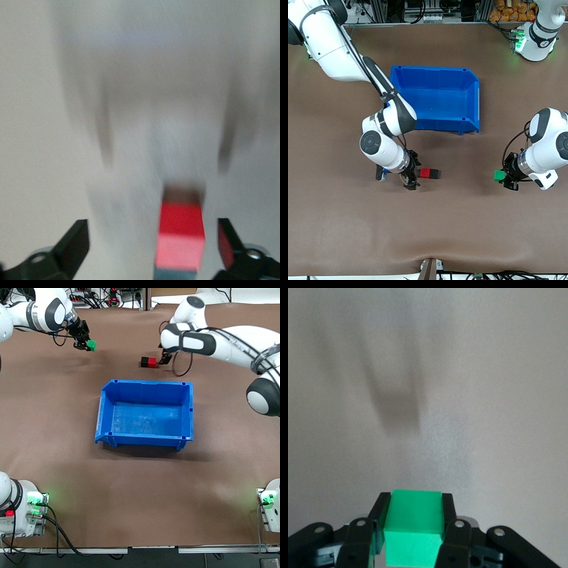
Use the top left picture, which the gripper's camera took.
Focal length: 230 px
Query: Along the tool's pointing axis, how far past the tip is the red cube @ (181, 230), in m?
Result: 0.009
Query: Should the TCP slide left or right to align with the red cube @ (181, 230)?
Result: right
